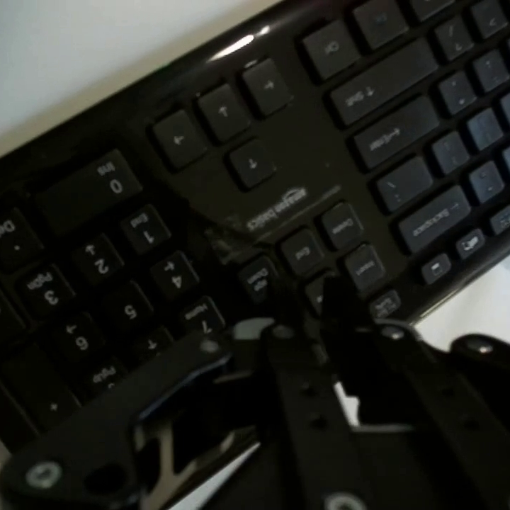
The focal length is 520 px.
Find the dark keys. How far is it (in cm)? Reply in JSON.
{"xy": [299, 252], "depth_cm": 19.4}
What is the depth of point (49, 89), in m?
0.181
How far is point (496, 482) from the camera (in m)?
0.073
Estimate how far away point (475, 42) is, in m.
0.211
